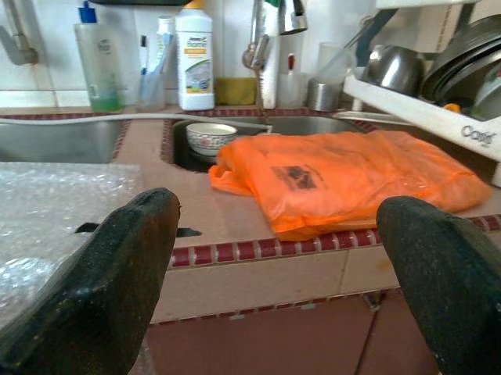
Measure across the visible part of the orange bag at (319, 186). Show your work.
True size ≈ 31.4 cm
Endpoints: (216, 190), (482, 180)
Apparent size = √((482 − 216)² + (190 − 180)²) = 266 px
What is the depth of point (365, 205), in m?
0.306
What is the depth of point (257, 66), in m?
0.717
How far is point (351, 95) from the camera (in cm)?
73.3
